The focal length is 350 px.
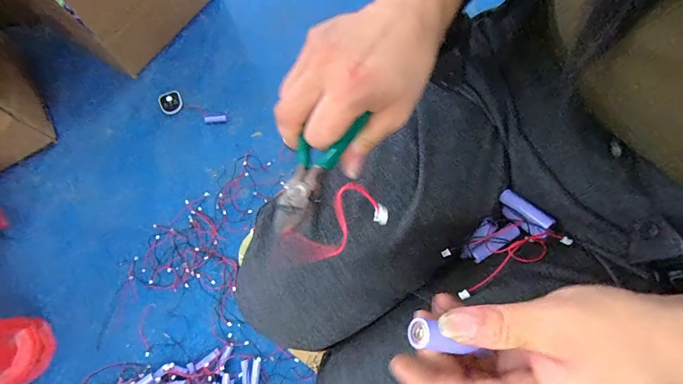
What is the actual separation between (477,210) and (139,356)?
26.57 inches

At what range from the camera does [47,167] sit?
771mm

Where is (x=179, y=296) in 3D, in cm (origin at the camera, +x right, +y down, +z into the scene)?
(-32.1, 20.8, 68.3)

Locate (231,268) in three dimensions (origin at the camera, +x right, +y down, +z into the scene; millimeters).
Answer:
(-224, 156, 701)

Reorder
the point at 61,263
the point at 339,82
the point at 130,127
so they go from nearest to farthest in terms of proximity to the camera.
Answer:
the point at 339,82 → the point at 61,263 → the point at 130,127

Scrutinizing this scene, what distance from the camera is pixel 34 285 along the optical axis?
0.705 metres

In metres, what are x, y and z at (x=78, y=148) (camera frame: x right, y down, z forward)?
(-0.598, -0.099, 0.785)

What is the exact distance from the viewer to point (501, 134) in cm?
29.9

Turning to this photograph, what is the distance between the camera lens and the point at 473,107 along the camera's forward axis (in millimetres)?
306

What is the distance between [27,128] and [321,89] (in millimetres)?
835

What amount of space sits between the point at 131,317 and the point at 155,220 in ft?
0.644

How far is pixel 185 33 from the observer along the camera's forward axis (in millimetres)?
865

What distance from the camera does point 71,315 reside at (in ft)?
2.229

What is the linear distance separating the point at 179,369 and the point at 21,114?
0.605 metres

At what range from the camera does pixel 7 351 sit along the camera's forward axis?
0.601 m

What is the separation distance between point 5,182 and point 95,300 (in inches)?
13.68

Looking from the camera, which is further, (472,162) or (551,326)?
(472,162)

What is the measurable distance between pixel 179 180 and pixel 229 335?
0.353 m

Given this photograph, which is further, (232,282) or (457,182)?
(232,282)

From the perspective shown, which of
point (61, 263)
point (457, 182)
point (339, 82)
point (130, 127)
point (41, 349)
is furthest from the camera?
point (130, 127)

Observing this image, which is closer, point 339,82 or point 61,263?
point 339,82

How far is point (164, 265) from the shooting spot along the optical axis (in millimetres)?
704

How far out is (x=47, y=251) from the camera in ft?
2.396
